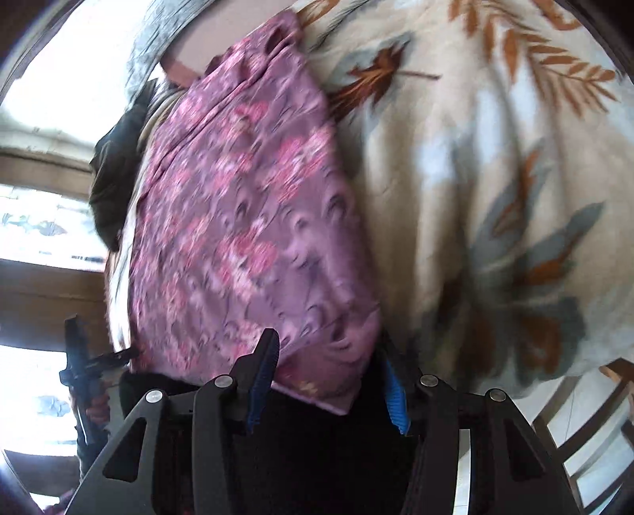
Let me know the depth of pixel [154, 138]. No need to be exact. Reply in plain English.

Approximately 46 cm.

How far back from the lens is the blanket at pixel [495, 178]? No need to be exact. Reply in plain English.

Roughly 9 cm.

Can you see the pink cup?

no

